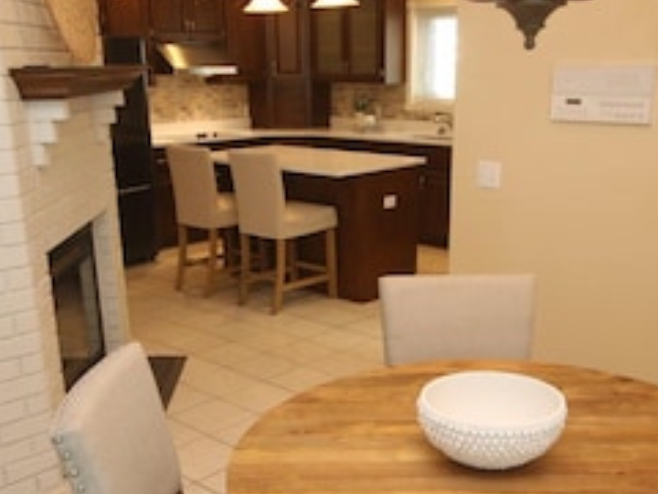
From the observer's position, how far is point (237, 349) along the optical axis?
4347mm

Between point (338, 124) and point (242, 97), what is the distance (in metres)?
0.96

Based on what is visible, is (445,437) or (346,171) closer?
(445,437)

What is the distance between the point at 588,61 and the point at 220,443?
6.65 ft

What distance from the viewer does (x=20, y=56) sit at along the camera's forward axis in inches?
108

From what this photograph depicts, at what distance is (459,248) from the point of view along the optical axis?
332cm

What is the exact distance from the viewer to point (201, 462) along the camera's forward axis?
10.0 feet

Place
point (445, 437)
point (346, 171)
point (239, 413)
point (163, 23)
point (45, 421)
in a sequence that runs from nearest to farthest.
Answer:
point (445, 437), point (45, 421), point (239, 413), point (346, 171), point (163, 23)

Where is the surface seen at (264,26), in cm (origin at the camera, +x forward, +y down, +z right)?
(744, -194, -57)

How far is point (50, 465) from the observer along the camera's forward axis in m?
2.82

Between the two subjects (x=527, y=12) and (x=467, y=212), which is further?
(x=467, y=212)

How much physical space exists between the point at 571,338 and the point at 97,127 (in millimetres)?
2229

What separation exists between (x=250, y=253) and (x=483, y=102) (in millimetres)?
2658

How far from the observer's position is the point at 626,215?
2852 millimetres

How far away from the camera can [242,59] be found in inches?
290

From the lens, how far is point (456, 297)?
2297 mm

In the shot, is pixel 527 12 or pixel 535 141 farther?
pixel 535 141

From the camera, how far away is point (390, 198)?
5.22 meters

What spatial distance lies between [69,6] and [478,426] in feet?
7.81

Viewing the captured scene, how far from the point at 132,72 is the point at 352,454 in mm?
2233

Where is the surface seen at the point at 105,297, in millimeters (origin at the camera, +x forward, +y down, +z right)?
(3817, 257, -1060)

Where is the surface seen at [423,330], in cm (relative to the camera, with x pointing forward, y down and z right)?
(228, 25, 28)

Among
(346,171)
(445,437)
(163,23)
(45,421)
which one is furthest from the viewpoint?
(163,23)
